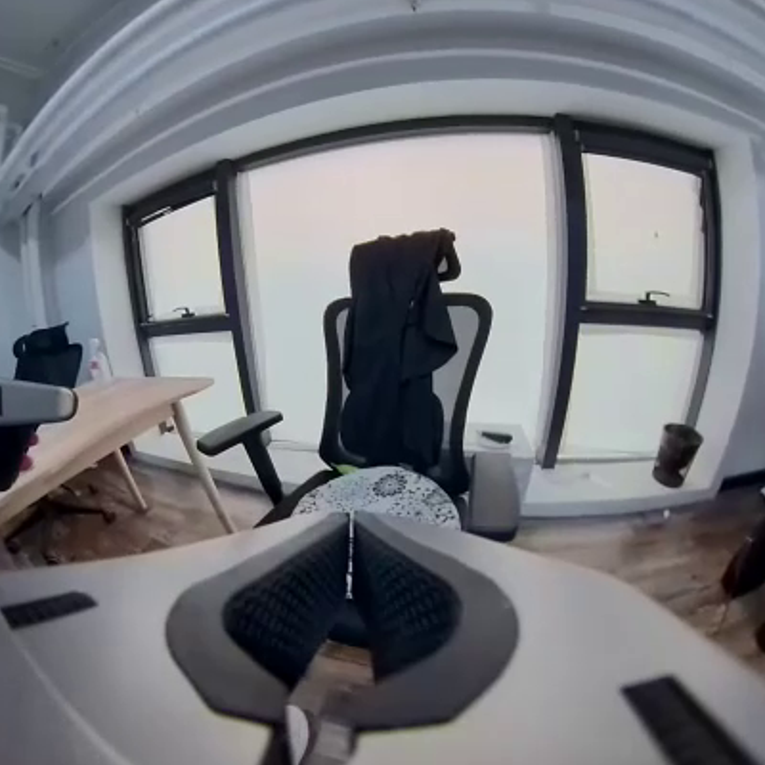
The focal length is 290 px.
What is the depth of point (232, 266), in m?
1.470
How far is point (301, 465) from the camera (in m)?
1.591
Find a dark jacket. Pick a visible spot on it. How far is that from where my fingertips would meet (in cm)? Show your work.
Where the fingertips would meet: pixel (329, 508), depth: about 10.7 cm
Dark jacket: pixel (396, 331), depth: about 81.9 cm
Ahead = object depth - fingertip depth = 81.9 - 10.7 = 71.2 cm
Right of the fingertips: about 15.0 cm
Down from the fingertips: about -16.9 cm
Total distance = sqrt(ahead^2 + right^2 + down^2) = sqrt(71.2^2 + 15.0^2 + (-16.9)^2) = 74.7 cm
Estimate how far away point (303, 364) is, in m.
1.609
